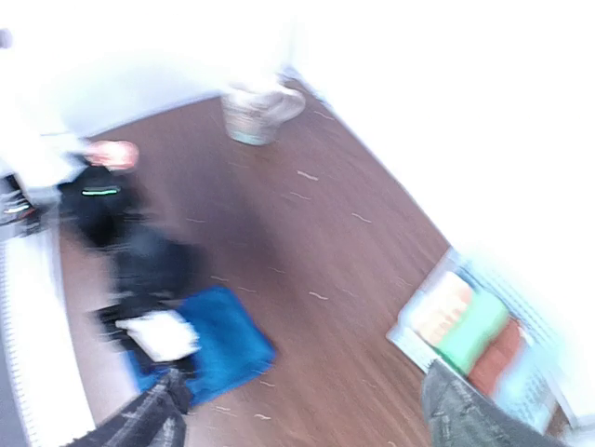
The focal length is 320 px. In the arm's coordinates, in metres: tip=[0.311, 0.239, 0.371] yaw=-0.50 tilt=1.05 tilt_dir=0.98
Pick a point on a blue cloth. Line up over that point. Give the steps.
Blue cloth: pixel (234, 353)
Going straight down, the gripper lands at: (269, 413)
Error right in the picture ≈ -0.051 m
Error up in the picture ≈ 0.084 m
Picture right, in the arm's axes = (cos(yaw), sin(yaw)) = (cos(-0.50), sin(-0.50)) = (0.878, -0.479)
Picture up, in the arm's axes = (-sin(yaw), cos(yaw)) = (0.479, 0.878)
Move = error right × picture right + error up × picture up = -0.051 × (0.878, -0.479) + 0.084 × (0.479, 0.878) = (-0.005, 0.098) m
Target = tip + move = (0.311, 0.239) + (-0.005, 0.098) = (0.306, 0.337) m
Length of the move = √((-0.005)² + 0.098²) = 0.098 m
Lined up to begin with (within 0.02 m)? 0.098 ≥ 0.02, so no
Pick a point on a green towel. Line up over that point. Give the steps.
Green towel: pixel (484, 318)
Going straight down, the gripper lands at: (269, 413)
Error right in the picture ≈ 0.326 m
Error up in the picture ≈ 0.112 m
Picture right, in the arm's axes = (cos(yaw), sin(yaw)) = (cos(-0.50), sin(-0.50)) = (0.878, -0.479)
Picture up, in the arm's axes = (-sin(yaw), cos(yaw)) = (0.479, 0.878)
Move = error right × picture right + error up × picture up = 0.326 × (0.878, -0.479) + 0.112 × (0.479, 0.878) = (0.340, -0.058) m
Target = tip + move = (0.311, 0.239) + (0.340, -0.058) = (0.651, 0.181) m
Length of the move = √(0.340² + (-0.058)²) = 0.345 m
Lined up to begin with (within 0.02 m)? 0.345 ≥ 0.02, so no
